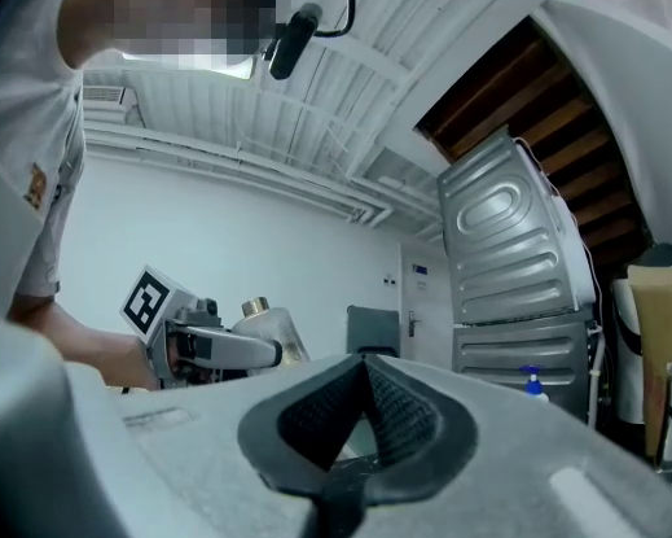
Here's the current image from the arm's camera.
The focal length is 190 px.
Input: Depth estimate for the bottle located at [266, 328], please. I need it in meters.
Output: 0.187 meters
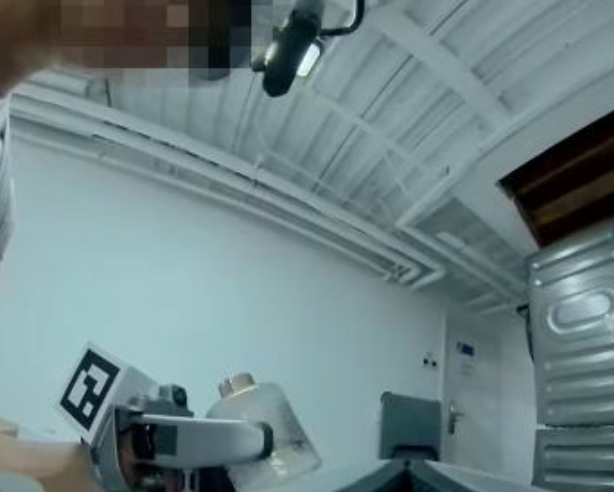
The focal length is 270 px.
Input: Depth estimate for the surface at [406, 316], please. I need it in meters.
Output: 2.394 meters
